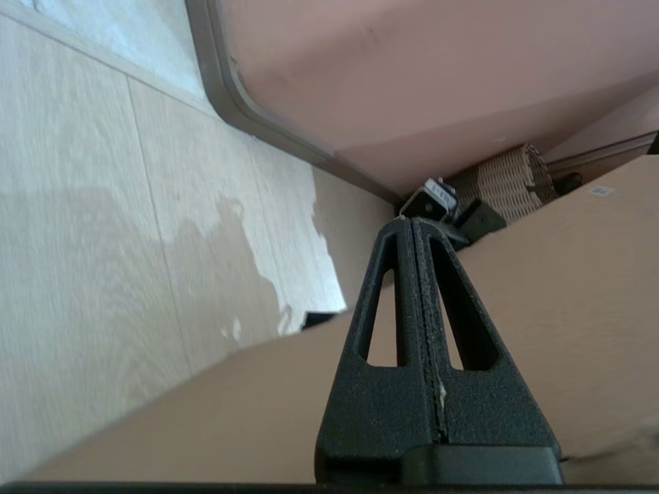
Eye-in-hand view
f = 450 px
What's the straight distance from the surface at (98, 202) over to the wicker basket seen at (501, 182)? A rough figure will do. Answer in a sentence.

The real-world distance between the surface at (98, 202) and the wicker basket seen at (501, 182) is approximately 862 mm.

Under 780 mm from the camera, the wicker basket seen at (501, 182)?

No.

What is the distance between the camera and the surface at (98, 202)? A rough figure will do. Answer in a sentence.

Measured from the camera, the surface at (98, 202) is 345 mm away.

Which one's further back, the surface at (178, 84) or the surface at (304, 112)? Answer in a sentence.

Comparing the surface at (178, 84) with the surface at (304, 112), the object at greater depth is the surface at (304, 112).

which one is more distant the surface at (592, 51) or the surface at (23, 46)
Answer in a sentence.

Between the surface at (592, 51) and the surface at (23, 46), the one lying at greater depth is the surface at (592, 51).

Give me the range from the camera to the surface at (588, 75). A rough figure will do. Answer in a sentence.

Seen from the camera, the surface at (588, 75) lies at a depth of 692 mm.

